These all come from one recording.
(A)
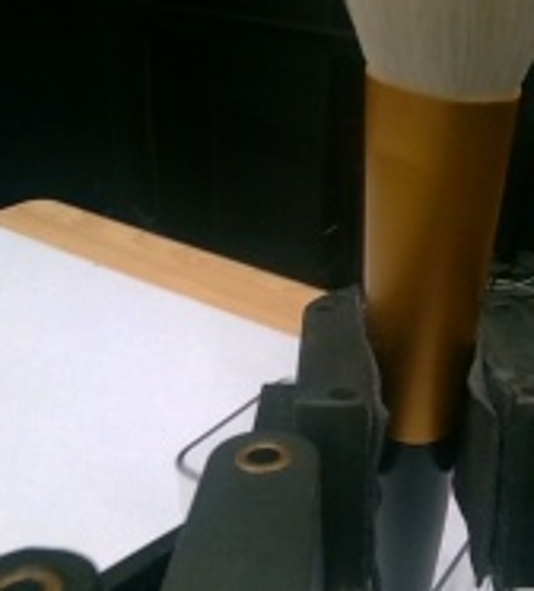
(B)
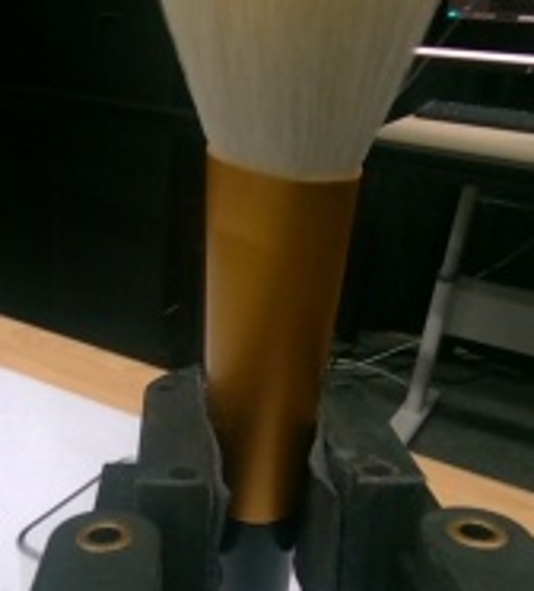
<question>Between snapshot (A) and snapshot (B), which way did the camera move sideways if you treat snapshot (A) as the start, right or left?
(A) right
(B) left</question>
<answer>(A) right</answer>
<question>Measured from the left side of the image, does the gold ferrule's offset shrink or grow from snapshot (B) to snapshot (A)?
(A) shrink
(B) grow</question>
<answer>(B) grow</answer>
